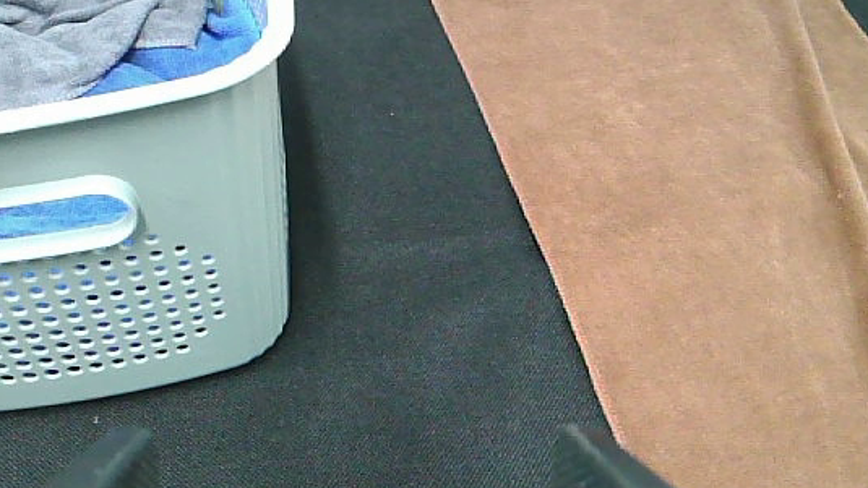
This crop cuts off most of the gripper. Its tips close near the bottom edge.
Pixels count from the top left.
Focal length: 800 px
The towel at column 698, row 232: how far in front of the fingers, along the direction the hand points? 363 mm more.
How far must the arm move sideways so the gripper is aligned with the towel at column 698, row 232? Looks like 215 mm to the right.
